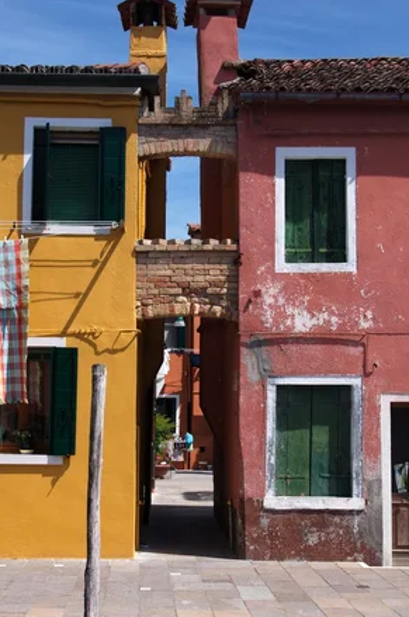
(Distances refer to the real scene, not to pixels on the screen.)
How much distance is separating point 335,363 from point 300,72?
412cm

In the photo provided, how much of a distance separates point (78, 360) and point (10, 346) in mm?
909

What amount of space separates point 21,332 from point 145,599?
13.1ft

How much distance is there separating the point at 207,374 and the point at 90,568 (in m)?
7.59

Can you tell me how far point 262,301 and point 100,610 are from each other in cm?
488

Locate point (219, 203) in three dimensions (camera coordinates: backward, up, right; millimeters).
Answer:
(-15046, 1749, 256)

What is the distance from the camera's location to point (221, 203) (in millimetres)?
14873

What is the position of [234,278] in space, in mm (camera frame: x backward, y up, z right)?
(-12294, 401, 402)

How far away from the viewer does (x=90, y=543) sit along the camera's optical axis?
847 cm

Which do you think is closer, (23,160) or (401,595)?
(401,595)

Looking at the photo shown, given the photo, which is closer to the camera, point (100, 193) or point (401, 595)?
point (401, 595)

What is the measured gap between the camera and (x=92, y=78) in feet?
39.5

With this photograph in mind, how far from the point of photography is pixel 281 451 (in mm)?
11975

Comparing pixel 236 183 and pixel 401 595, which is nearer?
pixel 401 595

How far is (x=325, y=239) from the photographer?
12.4 metres

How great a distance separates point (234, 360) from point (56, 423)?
275cm

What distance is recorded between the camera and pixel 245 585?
10231 millimetres

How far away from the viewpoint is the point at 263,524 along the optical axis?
1175cm

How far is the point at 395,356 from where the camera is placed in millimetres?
12086

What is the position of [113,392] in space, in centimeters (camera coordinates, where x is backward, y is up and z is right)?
(-1195, -113, -122)

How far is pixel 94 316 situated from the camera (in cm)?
1204
